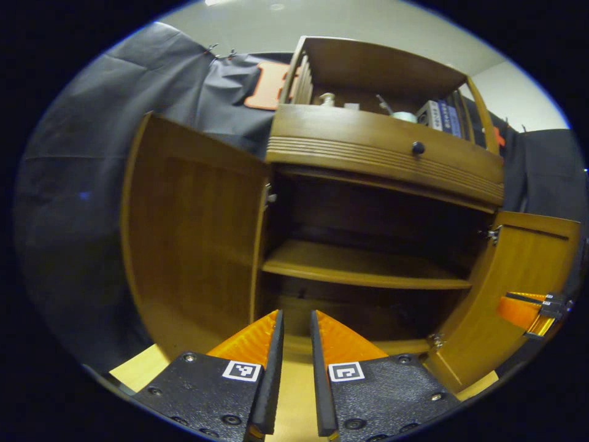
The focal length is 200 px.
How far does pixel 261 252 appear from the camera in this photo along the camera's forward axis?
393mm

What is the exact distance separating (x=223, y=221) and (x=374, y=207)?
525 millimetres

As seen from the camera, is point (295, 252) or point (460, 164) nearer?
point (460, 164)

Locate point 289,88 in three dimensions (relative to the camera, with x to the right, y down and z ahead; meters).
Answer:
(-0.016, -0.360, 0.367)

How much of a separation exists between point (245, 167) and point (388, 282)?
348mm

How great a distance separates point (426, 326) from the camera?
0.455 m

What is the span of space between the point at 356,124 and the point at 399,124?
0.089m

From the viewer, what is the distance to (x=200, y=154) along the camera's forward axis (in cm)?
16.1

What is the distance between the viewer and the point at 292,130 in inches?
13.03

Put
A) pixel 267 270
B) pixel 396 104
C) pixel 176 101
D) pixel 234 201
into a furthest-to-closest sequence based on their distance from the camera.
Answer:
pixel 396 104 > pixel 176 101 > pixel 267 270 > pixel 234 201

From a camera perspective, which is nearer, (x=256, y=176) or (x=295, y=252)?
(x=256, y=176)

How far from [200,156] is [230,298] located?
26.5 cm

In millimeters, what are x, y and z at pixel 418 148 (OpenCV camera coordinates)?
(222, -150, 282)

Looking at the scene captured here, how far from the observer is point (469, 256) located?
34.9cm

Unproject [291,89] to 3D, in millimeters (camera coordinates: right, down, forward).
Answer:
(-12, -365, 381)

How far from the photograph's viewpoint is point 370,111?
631 millimetres

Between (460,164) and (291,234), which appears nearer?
(460,164)

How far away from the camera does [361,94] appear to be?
0.628m

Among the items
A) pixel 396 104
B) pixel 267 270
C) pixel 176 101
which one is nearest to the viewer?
pixel 267 270

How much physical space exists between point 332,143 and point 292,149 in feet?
0.239

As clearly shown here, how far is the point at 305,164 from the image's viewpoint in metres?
0.339

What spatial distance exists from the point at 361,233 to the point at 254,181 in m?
0.461

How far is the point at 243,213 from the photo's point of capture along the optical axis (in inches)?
11.82
